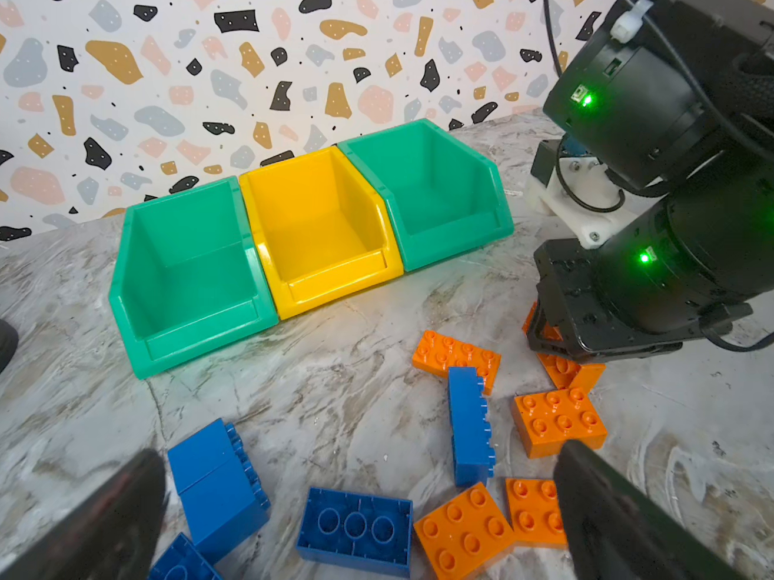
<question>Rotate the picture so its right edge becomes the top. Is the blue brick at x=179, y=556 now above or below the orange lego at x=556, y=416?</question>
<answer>below</answer>
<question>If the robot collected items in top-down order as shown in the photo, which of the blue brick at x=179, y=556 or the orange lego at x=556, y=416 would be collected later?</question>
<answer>the blue brick</answer>
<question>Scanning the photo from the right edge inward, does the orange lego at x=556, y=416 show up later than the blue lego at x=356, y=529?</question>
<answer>no</answer>
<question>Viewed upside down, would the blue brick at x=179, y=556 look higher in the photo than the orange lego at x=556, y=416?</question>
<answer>yes</answer>
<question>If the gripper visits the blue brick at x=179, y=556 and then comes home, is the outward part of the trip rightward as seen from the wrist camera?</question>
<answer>no</answer>
